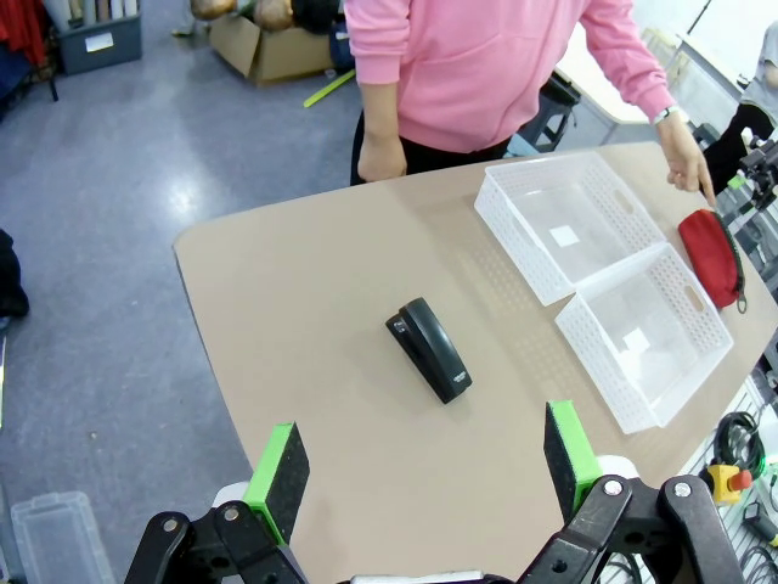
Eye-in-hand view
- From end to end, how long is the black stapler?
- Tip to tip, the black stapler measures about 4.4 inches.
